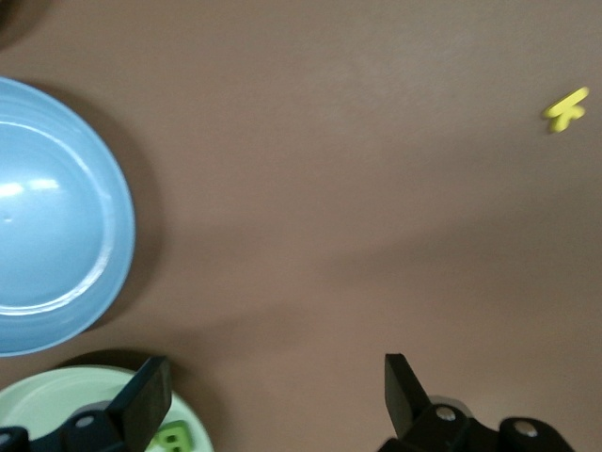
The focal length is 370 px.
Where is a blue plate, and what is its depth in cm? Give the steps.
Pixel: (68, 231)
Edges: (67, 107), (67, 339)
Size in the image = 339 - 107 = 232 px
Actual size ≈ 16.9 cm
Distance from the camera = focal length * actual size / size in the image = 370 * 16.9 / 232 = 27.0 cm
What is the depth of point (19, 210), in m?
0.273
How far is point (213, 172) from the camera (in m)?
0.286
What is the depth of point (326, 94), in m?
0.285
